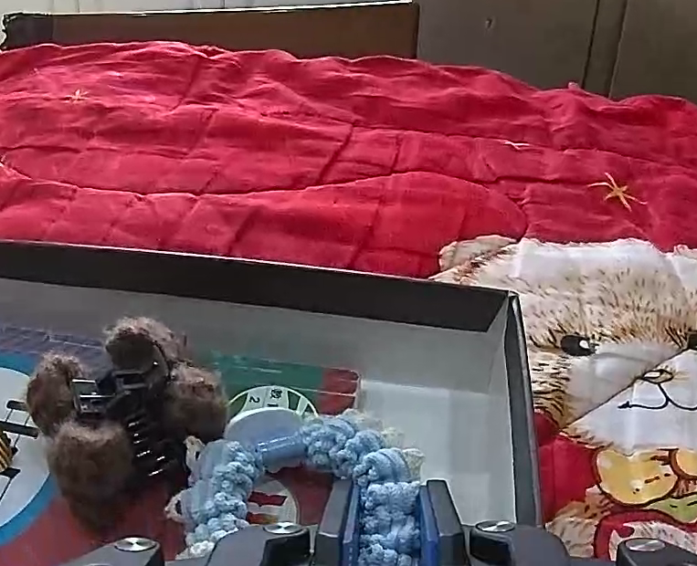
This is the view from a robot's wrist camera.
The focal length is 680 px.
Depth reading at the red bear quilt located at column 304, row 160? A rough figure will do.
About 35 cm.

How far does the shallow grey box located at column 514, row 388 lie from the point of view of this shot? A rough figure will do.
18 cm or so.

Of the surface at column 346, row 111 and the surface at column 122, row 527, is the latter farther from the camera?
No

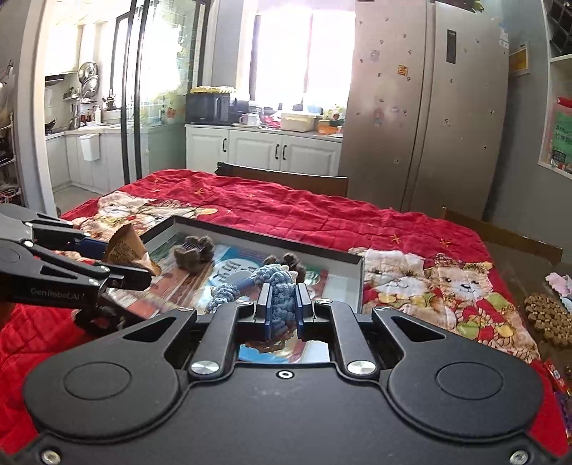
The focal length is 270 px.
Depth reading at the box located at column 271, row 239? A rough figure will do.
About 40 cm.

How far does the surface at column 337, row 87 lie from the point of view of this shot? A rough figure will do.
199 cm or so.

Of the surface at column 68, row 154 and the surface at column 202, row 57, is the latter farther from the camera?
No

